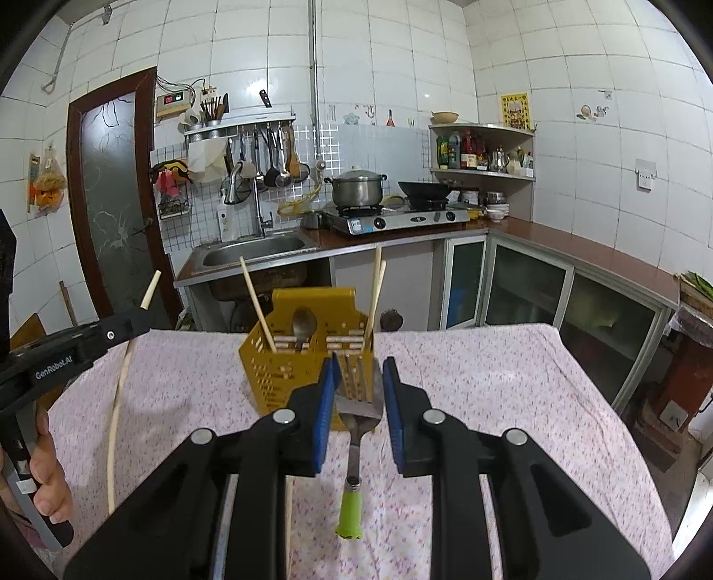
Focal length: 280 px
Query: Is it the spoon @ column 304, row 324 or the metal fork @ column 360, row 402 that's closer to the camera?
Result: The metal fork is nearer.
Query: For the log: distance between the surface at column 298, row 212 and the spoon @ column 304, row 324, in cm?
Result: Straight line: 124.7 cm.
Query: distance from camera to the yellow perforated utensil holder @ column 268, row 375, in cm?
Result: 29.3 cm.
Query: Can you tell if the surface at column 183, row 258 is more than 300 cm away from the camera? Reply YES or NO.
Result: NO.
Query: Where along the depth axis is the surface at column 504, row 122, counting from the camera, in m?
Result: The depth is 1.525 m.
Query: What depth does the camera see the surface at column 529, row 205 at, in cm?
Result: 157.9 cm.
